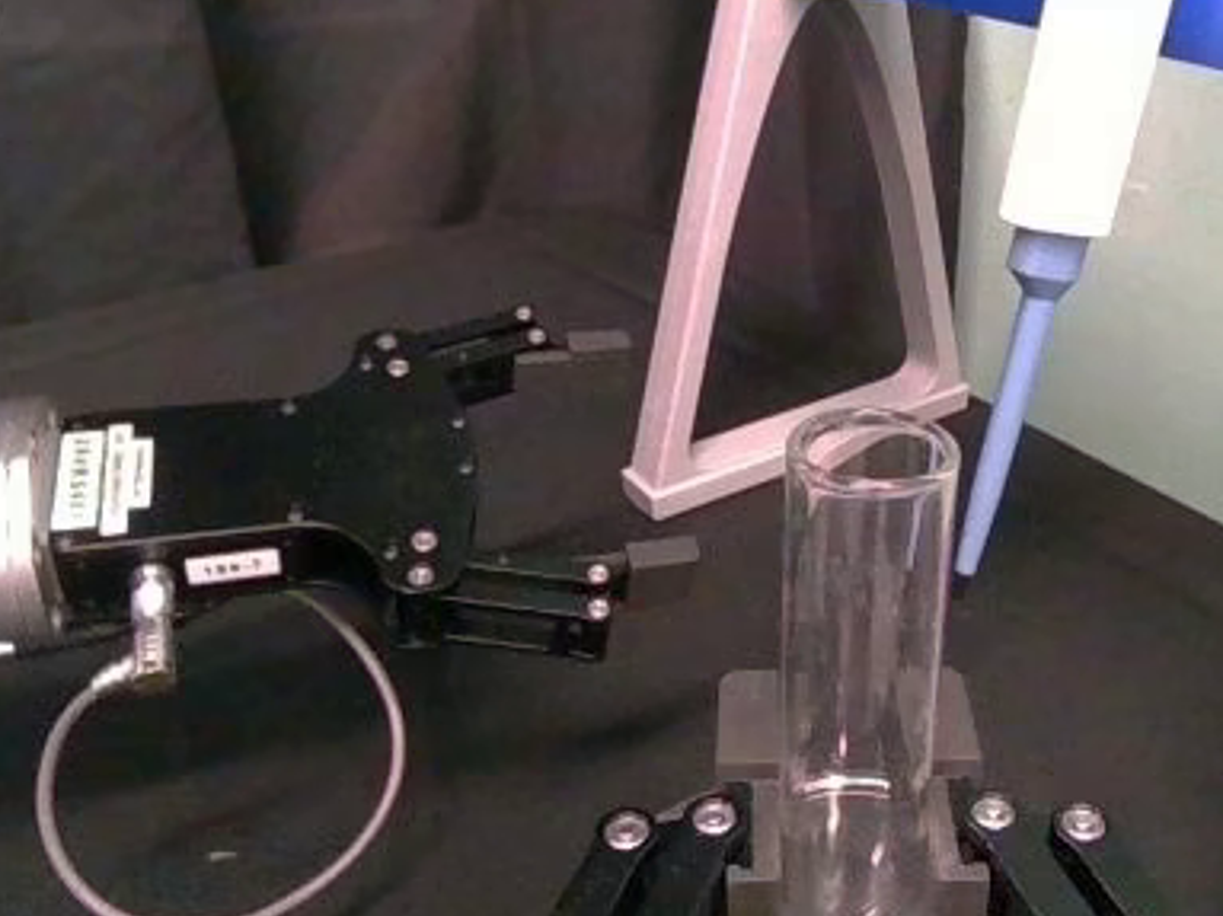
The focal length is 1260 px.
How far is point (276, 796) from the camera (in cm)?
36.1
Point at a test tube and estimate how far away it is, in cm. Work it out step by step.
Location: (892, 537)
Endpoints: (783, 684), (936, 689)
Size in pixels = √((936 - 783)² + (689 - 684)²) = 153 px
Physical size ≈ 1.7 cm
Depth = focal length × physical size / size in pixels = 1260 × 1.7 / 153 = 14.0 cm
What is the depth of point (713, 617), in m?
0.440
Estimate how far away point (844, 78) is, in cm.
86.7
